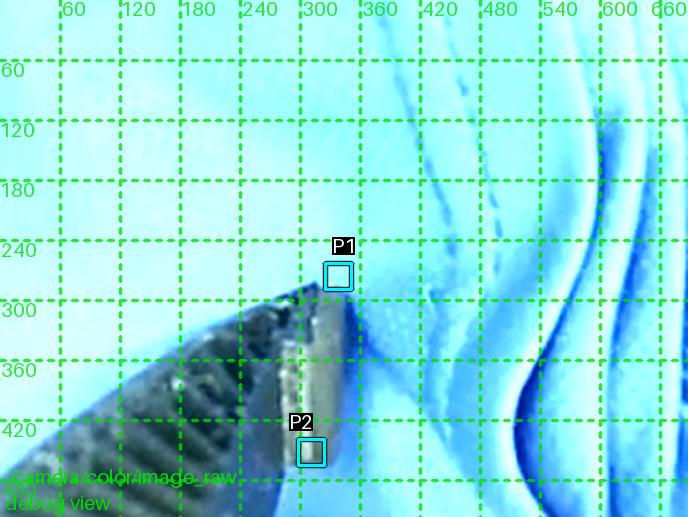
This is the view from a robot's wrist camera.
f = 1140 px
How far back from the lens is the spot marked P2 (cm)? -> 12.2
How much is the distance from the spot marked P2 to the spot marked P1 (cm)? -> 1.9
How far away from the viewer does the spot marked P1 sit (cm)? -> 12.6
